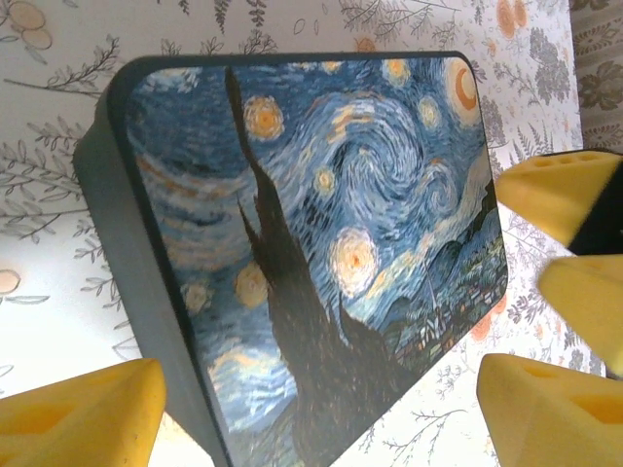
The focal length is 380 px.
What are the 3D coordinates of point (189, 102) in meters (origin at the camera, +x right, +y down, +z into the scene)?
(-0.030, -0.032, 0.092)

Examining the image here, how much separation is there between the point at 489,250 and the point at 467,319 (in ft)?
0.131

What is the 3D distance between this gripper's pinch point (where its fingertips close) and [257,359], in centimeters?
2.0

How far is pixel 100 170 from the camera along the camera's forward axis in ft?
0.342

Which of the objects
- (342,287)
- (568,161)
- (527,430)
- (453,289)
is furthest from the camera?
(568,161)

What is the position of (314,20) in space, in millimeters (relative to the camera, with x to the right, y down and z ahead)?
(0, -126, 222)

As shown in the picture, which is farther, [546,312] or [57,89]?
[546,312]

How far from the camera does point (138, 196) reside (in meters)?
0.085

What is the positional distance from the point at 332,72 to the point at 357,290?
73mm

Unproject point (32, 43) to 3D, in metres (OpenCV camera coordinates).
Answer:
(-0.102, -0.069, 0.136)

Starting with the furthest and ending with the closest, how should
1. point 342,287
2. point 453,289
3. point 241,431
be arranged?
point 453,289
point 342,287
point 241,431

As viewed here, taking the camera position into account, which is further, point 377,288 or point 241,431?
point 377,288

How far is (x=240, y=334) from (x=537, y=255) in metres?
0.418

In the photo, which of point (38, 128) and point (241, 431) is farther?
point (38, 128)

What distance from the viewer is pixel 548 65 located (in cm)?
46.3

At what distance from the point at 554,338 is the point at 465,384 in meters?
0.207

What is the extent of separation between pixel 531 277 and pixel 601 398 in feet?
1.258

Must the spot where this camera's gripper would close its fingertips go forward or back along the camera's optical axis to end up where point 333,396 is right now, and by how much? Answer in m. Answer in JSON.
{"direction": "forward", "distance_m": 0.026}

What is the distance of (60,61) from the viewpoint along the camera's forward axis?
14.1cm

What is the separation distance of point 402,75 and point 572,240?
0.158 metres

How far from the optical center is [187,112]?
92mm

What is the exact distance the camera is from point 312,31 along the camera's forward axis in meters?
0.221

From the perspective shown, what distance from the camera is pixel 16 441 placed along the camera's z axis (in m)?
0.059

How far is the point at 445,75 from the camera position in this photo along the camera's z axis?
0.169 m

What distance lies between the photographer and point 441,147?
0.165 m

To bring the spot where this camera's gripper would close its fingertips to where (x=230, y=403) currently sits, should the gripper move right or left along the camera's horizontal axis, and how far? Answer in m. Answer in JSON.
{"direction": "left", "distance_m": 0.024}

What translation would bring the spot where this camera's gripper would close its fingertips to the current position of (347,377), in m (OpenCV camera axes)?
(0.009, 0.013, 0.031)
